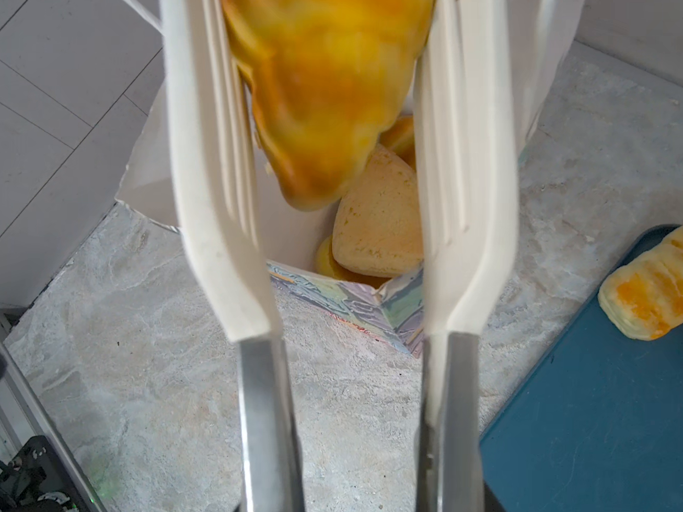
How far into the scene is the teal tray at (638, 451), counting from the camera, in m? Return JSON.
Answer:
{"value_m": 0.272}
What depth does the camera see the point at (23, 333) at, in m? Return JSON.
Answer:
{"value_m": 0.501}
What's the 3D distance the point at (23, 333) to the teal tray at (638, 451), in m? Return JSON.
Answer:
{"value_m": 0.720}
Let me check the distance from the point at (566, 254) to the point at (571, 205). Give it in m. Return JSON.
Answer:
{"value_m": 0.050}
In three-dimensional space, how far apart are the point at (570, 150) and the point at (553, 316), in m? Return JSON.
Answer:
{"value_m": 0.170}
Camera-to-point at (553, 316) range, in m? Return JSON.
Answer:
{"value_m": 0.324}
Please verify whether the lens is less than 0.9 m from the point at (570, 150). Return JSON.
Answer:
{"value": true}
